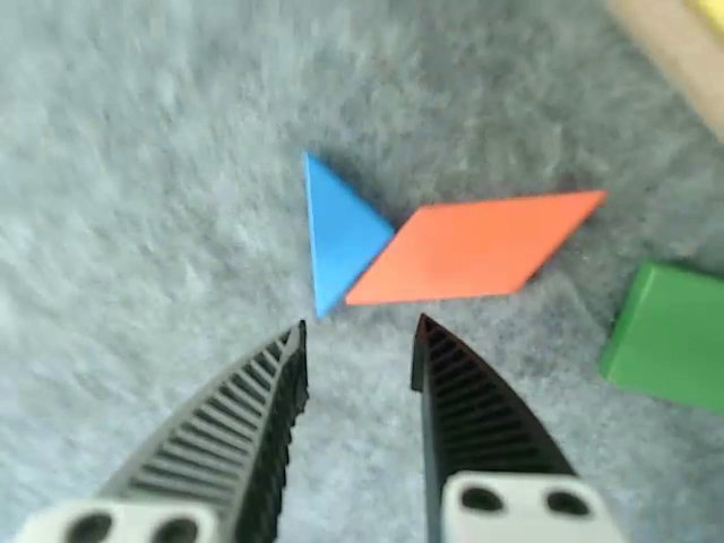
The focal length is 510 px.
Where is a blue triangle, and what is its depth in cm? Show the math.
Position in the image: (338, 232)
Edges: (309, 234), (393, 228)
Apparent span = sqrt((393 - 309)^2 + (234 - 228)^2) = 84 px
Real span ≈ 2.3 cm
Distance = focal length * real span / apparent span = 510 * 2.3 / 84 = 14.0 cm
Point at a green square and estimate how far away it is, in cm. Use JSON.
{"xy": [674, 341], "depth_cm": 13.8}
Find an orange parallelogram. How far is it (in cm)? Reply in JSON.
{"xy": [475, 246], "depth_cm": 13.7}
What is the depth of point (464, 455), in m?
0.08
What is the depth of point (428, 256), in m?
0.14
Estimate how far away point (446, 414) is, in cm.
9.2
